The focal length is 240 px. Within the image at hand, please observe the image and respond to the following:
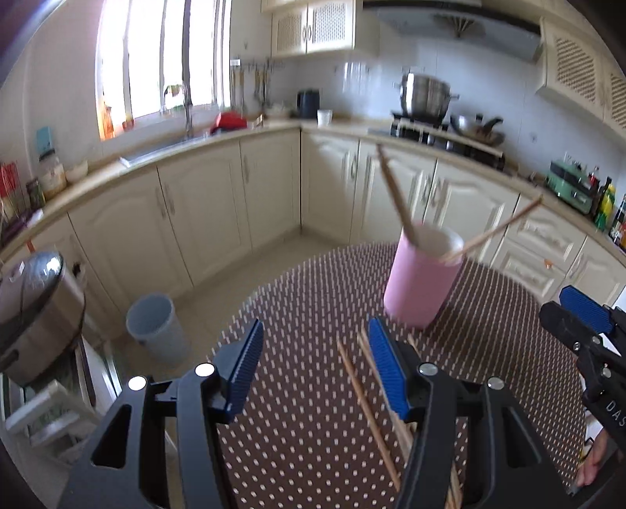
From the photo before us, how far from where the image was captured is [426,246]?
11.24 inches

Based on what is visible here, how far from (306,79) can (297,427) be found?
7.303ft

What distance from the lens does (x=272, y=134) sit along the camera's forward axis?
1.149 meters

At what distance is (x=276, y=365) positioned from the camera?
0.809ft

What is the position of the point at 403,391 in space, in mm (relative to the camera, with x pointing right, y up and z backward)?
(30, -44, -69)

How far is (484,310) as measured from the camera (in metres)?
0.303

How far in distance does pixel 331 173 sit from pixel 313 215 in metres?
0.346

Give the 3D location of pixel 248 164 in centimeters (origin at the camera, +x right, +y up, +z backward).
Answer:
(-33.9, 50.1, -112.6)

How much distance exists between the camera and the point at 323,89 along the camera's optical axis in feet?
5.244

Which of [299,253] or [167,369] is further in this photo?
[299,253]

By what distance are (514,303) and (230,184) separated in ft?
3.907

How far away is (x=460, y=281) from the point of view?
1.171 ft

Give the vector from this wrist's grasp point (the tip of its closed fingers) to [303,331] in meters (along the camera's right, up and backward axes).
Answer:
(-0.014, -0.048, -0.154)

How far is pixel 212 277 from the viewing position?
1.261 m

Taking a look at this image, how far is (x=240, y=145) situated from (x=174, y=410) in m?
1.192

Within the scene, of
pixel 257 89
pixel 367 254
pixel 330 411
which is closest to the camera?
pixel 330 411

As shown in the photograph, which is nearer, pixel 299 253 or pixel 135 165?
pixel 135 165

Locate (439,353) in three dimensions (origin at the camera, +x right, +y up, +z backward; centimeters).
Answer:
(15.4, -11.3, -25.4)

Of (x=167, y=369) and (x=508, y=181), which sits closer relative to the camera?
(x=508, y=181)

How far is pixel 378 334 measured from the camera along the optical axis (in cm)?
10.8

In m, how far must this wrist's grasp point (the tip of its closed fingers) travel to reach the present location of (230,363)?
0.059

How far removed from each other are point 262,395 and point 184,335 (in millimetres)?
880

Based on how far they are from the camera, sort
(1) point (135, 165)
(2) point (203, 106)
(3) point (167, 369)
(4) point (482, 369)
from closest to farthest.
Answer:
(4) point (482, 369), (1) point (135, 165), (3) point (167, 369), (2) point (203, 106)

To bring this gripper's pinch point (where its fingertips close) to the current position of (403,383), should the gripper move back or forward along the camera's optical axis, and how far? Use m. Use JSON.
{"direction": "back", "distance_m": 0.059}

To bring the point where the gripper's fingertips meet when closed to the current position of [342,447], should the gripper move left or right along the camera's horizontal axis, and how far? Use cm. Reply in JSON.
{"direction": "right", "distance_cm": 2.5}

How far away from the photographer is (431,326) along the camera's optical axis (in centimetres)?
28.8

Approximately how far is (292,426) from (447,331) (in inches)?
8.91
